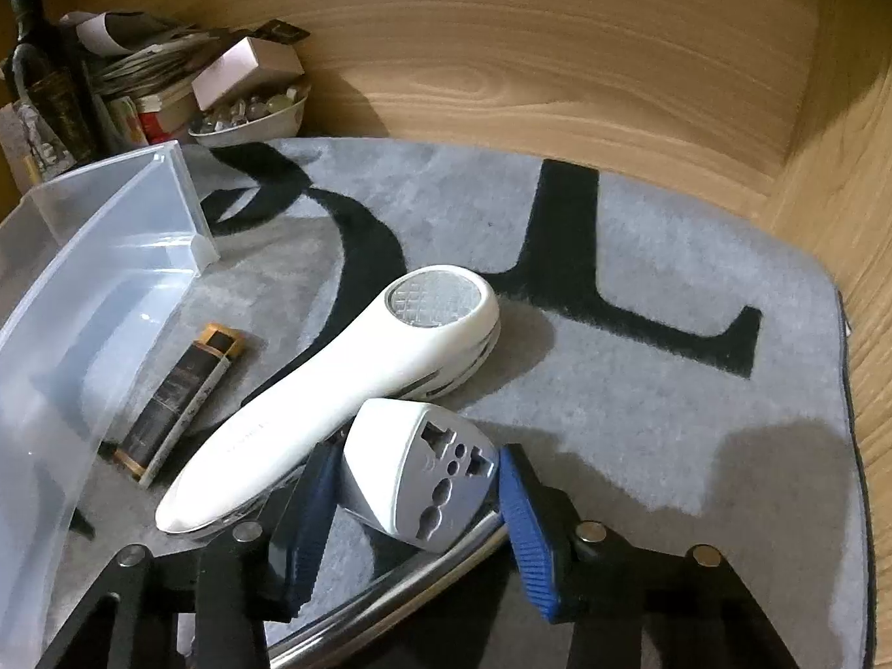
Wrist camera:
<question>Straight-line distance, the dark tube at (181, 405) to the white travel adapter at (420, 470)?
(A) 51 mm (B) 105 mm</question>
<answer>B</answer>
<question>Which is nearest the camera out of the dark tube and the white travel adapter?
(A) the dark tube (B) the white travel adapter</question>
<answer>B</answer>
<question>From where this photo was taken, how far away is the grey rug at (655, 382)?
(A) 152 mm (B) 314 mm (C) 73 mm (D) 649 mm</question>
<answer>A</answer>
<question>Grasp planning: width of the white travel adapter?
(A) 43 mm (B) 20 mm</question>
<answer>A</answer>
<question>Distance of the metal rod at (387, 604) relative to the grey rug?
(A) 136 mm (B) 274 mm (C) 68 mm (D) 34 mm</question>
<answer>A</answer>
